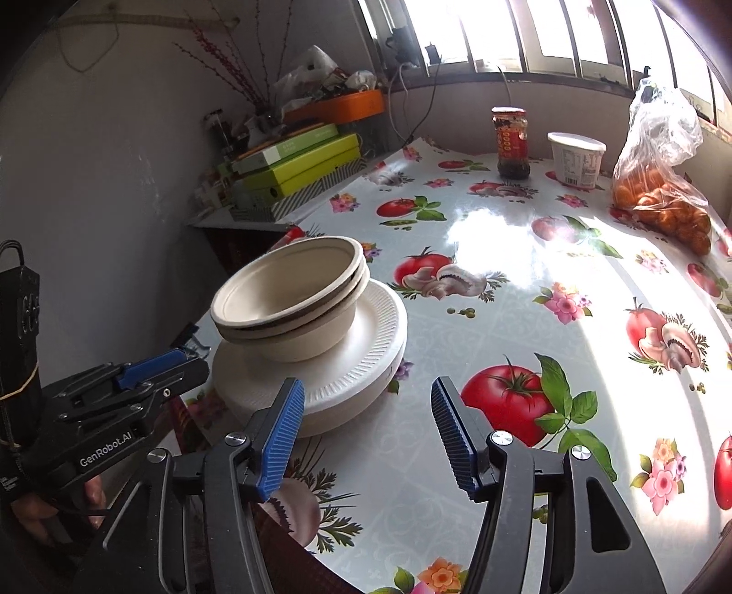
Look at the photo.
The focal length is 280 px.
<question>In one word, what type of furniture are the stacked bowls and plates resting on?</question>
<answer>Table</answer>
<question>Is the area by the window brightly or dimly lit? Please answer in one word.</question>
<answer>Brightly</answer>
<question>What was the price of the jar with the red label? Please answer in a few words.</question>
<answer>The photo cannot show that.</answer>
<question>does the surface at (439, 292) exceed 60 cm in distance from the camera</question>
<answer>no</answer>
